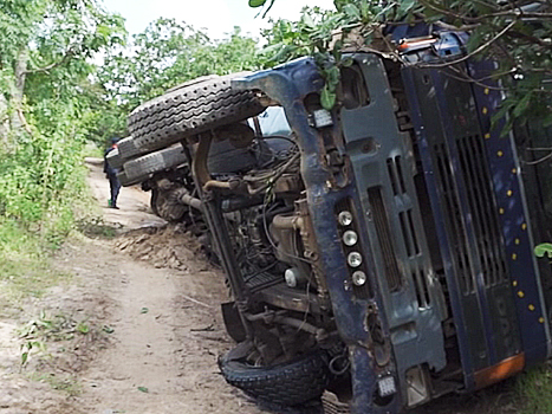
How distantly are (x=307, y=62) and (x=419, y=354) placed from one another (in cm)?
152

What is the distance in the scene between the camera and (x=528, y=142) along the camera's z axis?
3951mm

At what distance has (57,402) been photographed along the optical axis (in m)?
4.45

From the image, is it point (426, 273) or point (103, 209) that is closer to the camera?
point (426, 273)

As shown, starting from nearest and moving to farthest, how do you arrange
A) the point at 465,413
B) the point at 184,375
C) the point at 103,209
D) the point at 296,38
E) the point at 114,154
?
the point at 296,38, the point at 465,413, the point at 184,375, the point at 114,154, the point at 103,209

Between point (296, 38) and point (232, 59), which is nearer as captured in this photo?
point (296, 38)

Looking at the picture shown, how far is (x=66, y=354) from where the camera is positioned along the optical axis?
5377 mm

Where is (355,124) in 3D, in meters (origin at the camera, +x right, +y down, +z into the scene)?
(0.38, -0.39, 3.59)

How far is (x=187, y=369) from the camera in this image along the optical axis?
5439mm

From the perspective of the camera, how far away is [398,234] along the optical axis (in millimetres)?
3632

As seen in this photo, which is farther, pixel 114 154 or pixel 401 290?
pixel 114 154

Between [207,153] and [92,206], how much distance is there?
9.07 metres

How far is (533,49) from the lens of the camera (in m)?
3.22

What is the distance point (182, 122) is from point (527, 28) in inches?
82.4

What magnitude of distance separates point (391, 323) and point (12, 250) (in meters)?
5.86

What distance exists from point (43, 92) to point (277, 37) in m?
9.36

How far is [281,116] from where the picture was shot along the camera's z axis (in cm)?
586

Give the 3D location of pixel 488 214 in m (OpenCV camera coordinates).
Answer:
(1.08, 0.04, 3.80)

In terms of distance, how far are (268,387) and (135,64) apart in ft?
71.4

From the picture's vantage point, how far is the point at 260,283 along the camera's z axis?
16.1 ft

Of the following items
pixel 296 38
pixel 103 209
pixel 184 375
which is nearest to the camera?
pixel 296 38

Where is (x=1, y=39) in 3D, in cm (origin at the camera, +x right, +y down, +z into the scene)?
(-396, -242, 1086)

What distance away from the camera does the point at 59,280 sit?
749 cm
